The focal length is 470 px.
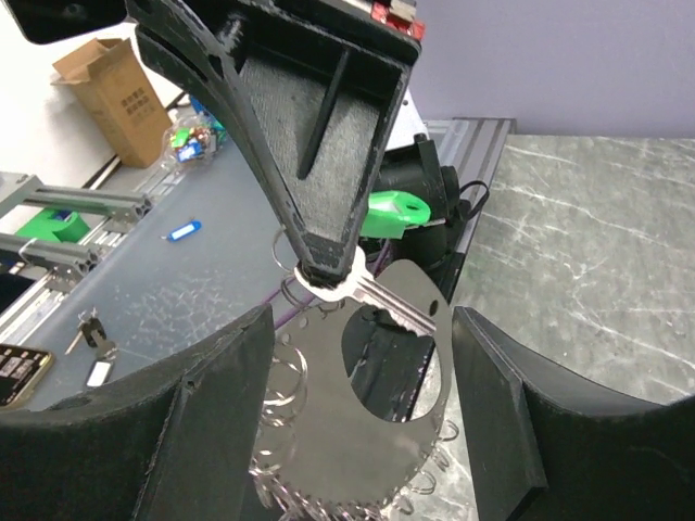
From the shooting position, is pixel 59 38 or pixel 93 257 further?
pixel 93 257

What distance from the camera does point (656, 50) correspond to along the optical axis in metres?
0.531

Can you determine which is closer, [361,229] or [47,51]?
[361,229]

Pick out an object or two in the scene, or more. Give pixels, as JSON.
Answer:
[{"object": "keys", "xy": [382, 301]}]

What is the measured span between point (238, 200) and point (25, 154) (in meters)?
2.110

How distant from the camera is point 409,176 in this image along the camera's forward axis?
1.378ft

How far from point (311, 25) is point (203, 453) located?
138 mm

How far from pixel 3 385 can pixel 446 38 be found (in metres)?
0.689

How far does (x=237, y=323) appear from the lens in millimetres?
131

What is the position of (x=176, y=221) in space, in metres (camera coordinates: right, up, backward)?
(-0.253, 0.057, -0.719)

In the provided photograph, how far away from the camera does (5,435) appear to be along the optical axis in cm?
4.6

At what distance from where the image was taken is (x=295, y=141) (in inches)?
6.53

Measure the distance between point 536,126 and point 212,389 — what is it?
685 millimetres

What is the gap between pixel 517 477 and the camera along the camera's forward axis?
2.96 inches

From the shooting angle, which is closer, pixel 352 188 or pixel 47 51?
pixel 352 188

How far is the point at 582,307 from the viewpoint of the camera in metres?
0.439

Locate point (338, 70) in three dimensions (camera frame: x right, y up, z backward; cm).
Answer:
(-0.3, 6.6, -16.4)

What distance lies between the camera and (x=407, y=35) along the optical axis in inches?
6.35
